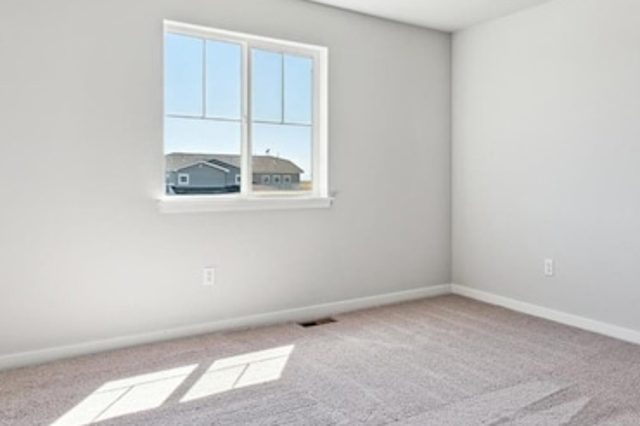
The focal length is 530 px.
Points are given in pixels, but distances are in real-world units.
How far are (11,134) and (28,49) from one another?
493 millimetres

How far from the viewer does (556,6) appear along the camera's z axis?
3746mm

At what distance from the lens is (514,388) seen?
2.69 metres

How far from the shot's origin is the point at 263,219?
4.07 metres

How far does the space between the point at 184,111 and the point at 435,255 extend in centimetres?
251

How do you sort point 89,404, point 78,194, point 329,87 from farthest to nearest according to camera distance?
point 329,87 → point 78,194 → point 89,404

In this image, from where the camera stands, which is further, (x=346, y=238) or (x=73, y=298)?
(x=346, y=238)

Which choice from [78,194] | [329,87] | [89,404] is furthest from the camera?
[329,87]

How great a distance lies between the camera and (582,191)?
3.66 meters

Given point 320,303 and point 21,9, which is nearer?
point 21,9

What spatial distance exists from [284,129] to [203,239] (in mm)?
1049

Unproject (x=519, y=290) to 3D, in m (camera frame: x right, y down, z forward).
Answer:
(1.65, 0.63, 4.22)

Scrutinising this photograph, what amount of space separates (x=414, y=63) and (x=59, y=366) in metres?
3.44

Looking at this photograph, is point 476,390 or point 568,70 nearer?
point 476,390

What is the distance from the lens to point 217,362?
3.32m

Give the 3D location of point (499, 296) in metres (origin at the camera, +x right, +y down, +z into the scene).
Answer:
(1.54, 0.72, 4.44)

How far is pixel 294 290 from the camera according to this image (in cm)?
422

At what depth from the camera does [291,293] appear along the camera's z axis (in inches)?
166

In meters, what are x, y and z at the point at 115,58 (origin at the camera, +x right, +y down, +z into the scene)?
(-1.25, -0.97, 3.49)

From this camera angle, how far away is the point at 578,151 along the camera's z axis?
3.66 m

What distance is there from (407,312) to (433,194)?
3.77 ft

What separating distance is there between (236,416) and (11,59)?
7.64 ft

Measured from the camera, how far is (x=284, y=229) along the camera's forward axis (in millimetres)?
4149
